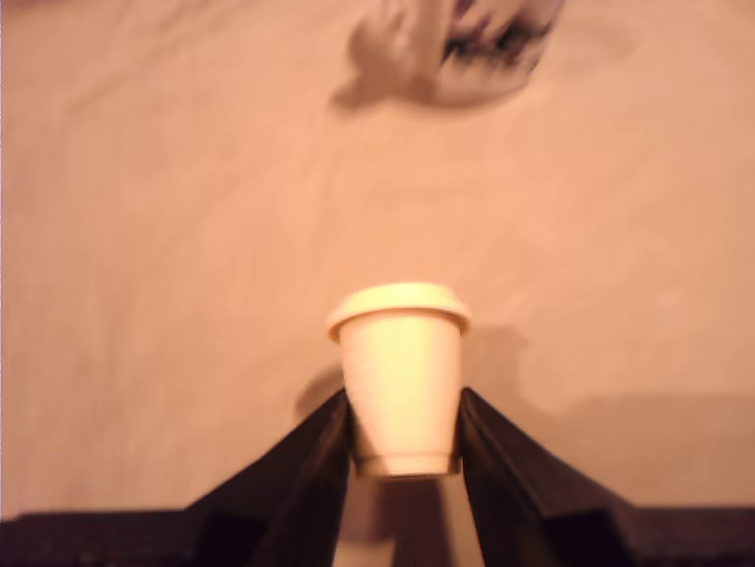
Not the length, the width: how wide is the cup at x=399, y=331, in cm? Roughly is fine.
Looks like 3 cm.
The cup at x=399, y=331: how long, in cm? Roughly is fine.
around 4 cm
